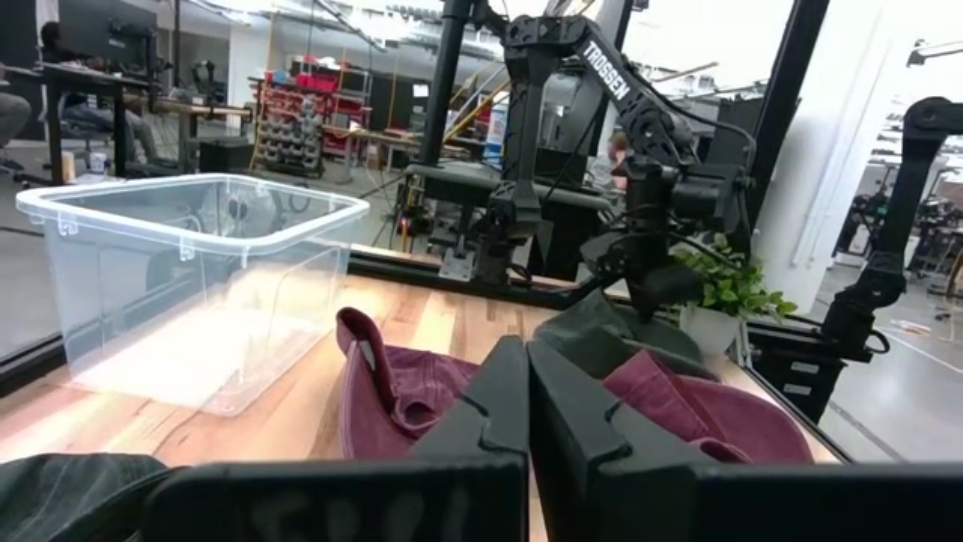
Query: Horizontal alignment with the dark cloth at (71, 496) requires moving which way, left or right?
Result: To reach the dark cloth at (71, 496), the hand has to go left.
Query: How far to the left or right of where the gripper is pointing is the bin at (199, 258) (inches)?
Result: The arm's lateral step to align the jaws with the bin at (199, 258) is 8.8 in to the left.
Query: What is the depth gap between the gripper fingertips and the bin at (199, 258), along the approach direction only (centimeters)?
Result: Projected onto the approach axis, the distance from the fingertips to the bin at (199, 258) comes to 24.5 cm.
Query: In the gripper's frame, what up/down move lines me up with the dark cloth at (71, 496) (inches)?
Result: In the gripper frame, the vertical correction needed to align with the dark cloth at (71, 496) is 5.4 in down.
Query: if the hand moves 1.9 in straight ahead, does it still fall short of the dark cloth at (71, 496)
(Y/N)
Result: Y
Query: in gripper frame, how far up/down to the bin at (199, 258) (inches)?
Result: The up/down offset of the bin at (199, 258) from the tool axis, in the end effector's frame, is 2.2 in down.
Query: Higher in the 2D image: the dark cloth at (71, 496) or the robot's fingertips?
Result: In the 2D image, the robot's fingertips appear higher than the dark cloth at (71, 496).
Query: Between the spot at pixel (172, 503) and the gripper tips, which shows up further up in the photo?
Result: In the photo, the gripper tips appear further up.
